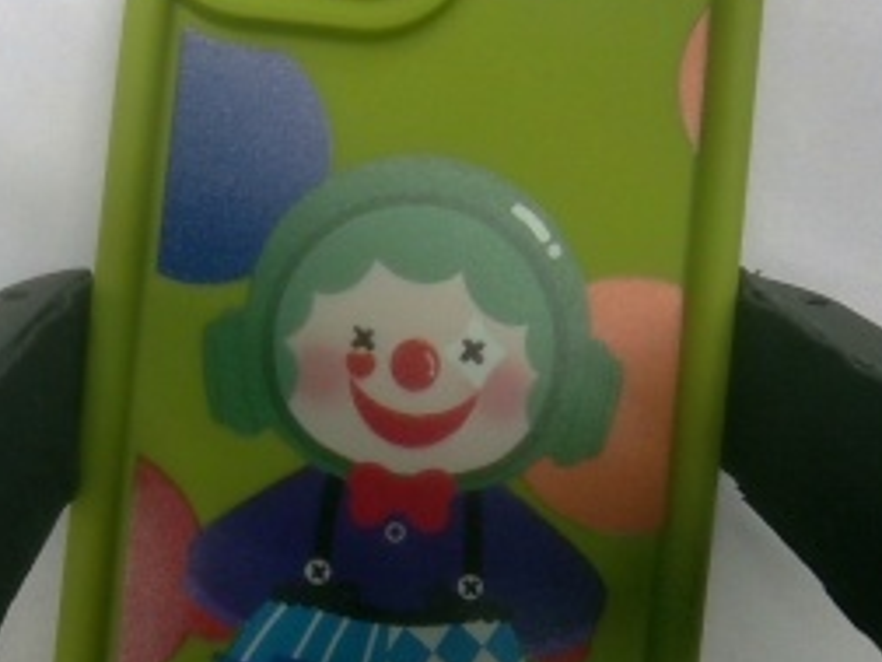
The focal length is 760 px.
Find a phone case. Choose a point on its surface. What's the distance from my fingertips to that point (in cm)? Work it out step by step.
Where the fingertips would meet: at (391, 299), depth ~ 11.2 cm
Phone case: at (418, 264), depth ~ 7.9 cm
Forward = object depth - fingertip depth = 7.9 - 11.2 = -3.3 cm
Right of the fingertips ~ 0.0 cm
Down from the fingertips ~ -0.6 cm
Total distance = sqrt(forward**2 + right**2 + down**2) = sqrt((-3.3)**2 + 0.0**2 + (-0.6)**2) = 3.4 cm
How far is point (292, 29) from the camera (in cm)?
8.0
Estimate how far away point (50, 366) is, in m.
0.07
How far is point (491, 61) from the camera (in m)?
0.08
